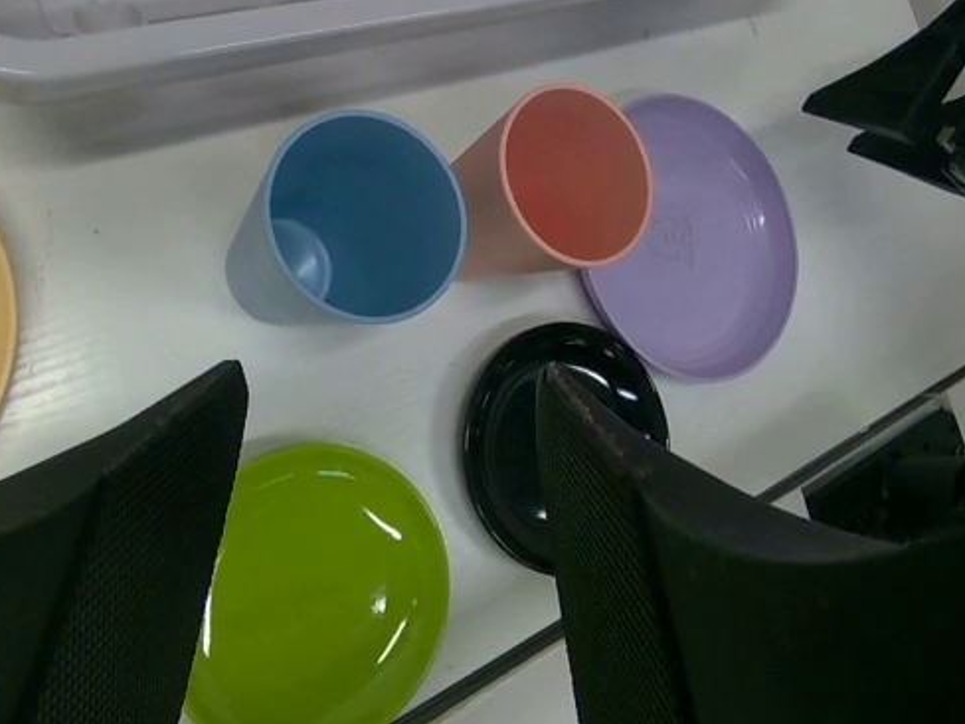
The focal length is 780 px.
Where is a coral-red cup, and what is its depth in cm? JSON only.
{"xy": [556, 181], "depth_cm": 40.4}
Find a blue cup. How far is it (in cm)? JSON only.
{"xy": [352, 226], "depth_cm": 39.6}
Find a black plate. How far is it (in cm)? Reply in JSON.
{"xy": [499, 453], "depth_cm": 45.0}
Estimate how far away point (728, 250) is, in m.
0.57
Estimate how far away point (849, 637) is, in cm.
4.5
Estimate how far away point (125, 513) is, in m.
0.09
